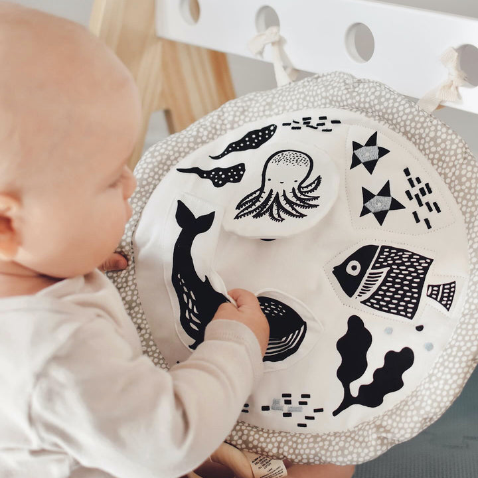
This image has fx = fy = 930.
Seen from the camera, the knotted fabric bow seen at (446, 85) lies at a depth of 97.6 centimeters.
